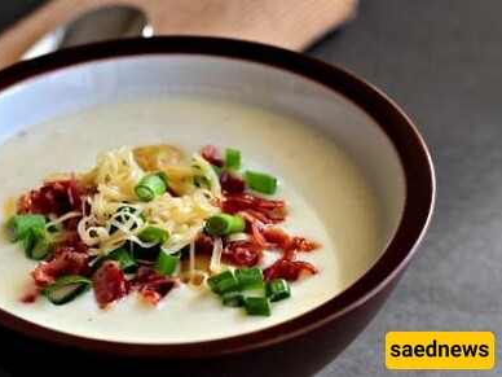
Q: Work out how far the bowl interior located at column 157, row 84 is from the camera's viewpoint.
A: 56.0 centimetres.
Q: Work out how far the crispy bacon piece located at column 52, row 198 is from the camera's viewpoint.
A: 50.4 centimetres.
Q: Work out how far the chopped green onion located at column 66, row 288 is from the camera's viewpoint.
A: 47.1 centimetres.
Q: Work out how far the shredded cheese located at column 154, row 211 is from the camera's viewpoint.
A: 48.5 centimetres.
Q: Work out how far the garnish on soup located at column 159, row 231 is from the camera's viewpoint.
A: 47.8 centimetres.
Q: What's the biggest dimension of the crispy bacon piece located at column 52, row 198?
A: 1.8 centimetres.
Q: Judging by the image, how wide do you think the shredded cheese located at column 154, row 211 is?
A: 3.9 centimetres.
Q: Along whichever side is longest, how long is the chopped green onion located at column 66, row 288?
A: 1.3 centimetres.
